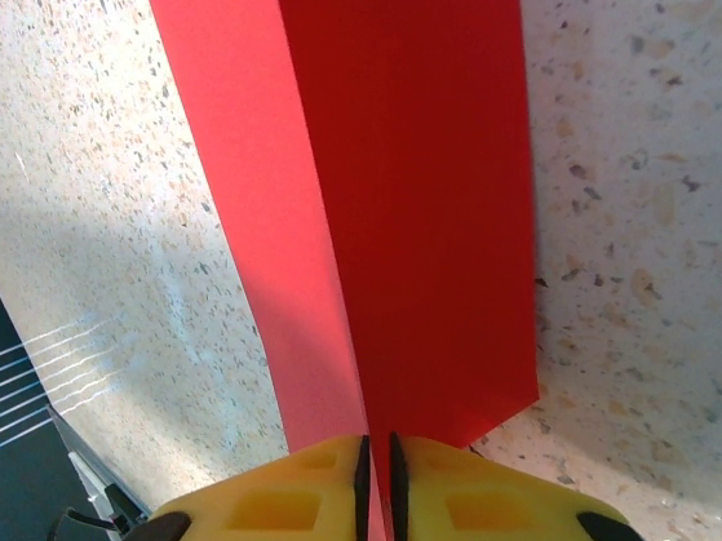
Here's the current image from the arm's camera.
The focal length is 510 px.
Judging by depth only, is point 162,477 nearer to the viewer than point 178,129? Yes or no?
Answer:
No.
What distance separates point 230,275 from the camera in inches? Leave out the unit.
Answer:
6.4
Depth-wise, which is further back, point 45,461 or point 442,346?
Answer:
point 45,461
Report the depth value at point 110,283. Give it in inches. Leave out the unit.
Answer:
10.3
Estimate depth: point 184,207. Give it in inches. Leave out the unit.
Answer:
6.7
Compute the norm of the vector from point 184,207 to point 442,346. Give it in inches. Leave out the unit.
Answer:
4.6
